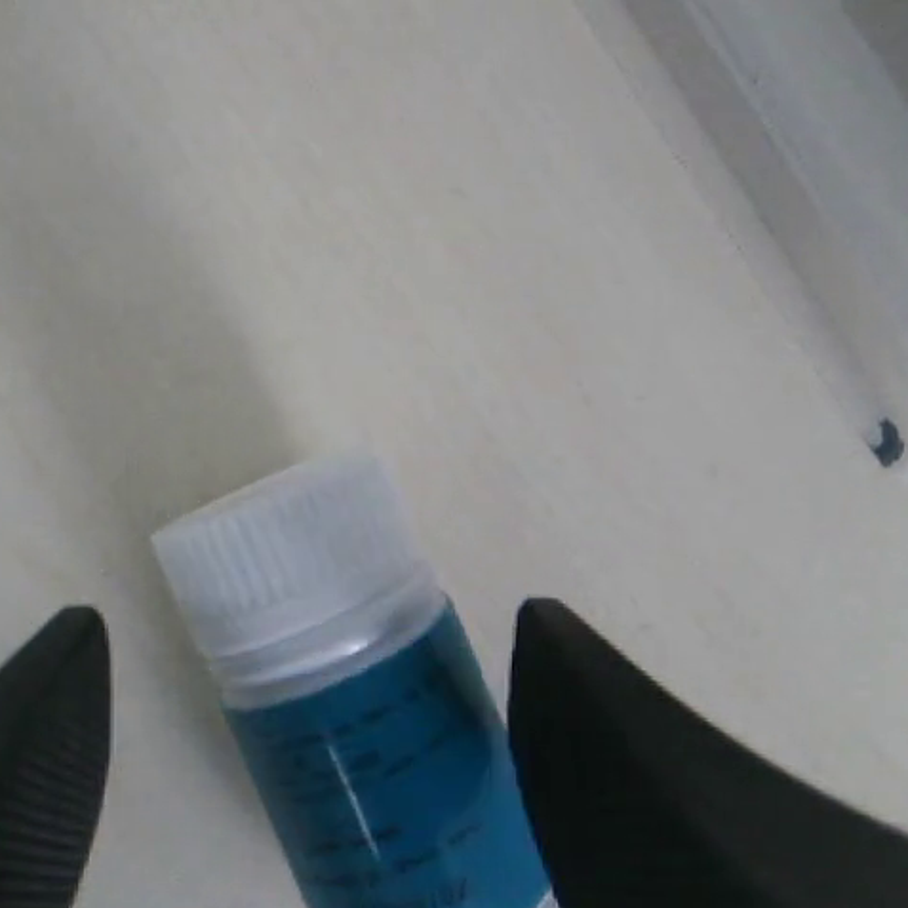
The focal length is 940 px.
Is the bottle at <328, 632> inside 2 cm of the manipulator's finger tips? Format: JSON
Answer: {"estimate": true}
